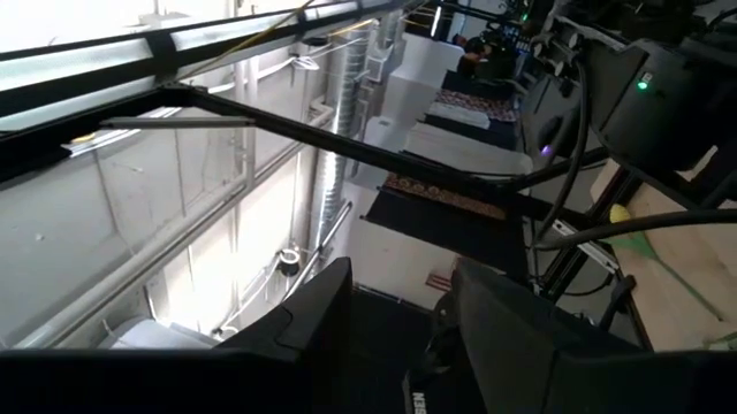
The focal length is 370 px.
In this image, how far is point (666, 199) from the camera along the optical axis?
60.7 centimetres

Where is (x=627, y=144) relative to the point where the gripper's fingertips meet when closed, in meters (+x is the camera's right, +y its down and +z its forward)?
(0.150, -0.059, 0.124)

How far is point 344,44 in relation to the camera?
15.333ft

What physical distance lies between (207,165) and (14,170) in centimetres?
284.3

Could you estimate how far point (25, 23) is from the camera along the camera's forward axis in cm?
156.3

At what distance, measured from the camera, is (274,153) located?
12.737 feet

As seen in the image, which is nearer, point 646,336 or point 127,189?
point 646,336

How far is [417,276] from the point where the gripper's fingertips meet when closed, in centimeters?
533.3

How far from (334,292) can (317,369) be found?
0.020 meters

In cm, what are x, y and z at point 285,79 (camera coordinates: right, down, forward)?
(-94.4, -140.5, 406.7)

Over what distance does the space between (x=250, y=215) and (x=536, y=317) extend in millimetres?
4259

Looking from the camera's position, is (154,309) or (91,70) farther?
(154,309)

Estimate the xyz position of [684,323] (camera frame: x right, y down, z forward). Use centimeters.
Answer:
(40.8, 15.0, 48.4)

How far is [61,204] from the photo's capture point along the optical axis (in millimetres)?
2043

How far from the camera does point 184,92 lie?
87.2 centimetres

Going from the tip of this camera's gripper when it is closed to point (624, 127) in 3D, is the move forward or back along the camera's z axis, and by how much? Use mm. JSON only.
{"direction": "forward", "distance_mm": 126}

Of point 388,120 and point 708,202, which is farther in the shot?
point 388,120

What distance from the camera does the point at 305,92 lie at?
15.281 ft

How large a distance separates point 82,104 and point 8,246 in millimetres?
1257

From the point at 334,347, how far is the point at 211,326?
169.52 inches

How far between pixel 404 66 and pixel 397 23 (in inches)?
22.83

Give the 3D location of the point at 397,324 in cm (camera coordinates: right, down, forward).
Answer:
(19.1, 85.1, 274.2)

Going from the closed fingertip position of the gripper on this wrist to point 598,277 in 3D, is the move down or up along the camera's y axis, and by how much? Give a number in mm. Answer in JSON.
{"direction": "down", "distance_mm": 122}

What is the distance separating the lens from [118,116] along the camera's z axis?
2.388ft

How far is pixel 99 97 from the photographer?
46.83 inches

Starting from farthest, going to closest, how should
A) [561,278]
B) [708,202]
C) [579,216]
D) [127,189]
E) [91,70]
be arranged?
[127,189] > [91,70] > [561,278] > [579,216] > [708,202]

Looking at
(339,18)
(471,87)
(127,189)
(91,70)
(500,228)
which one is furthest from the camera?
(471,87)
